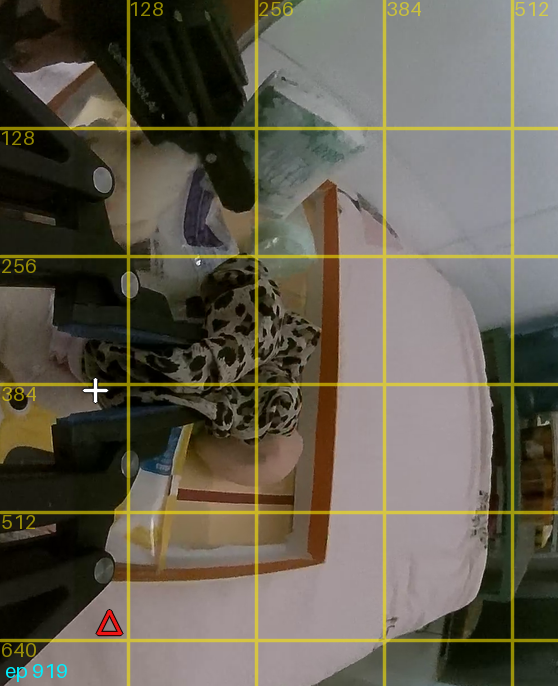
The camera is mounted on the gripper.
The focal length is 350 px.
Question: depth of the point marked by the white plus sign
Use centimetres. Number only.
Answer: 10.3

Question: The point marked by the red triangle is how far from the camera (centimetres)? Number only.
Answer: 11.7

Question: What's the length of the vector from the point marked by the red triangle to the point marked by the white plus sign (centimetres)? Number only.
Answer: 12.8

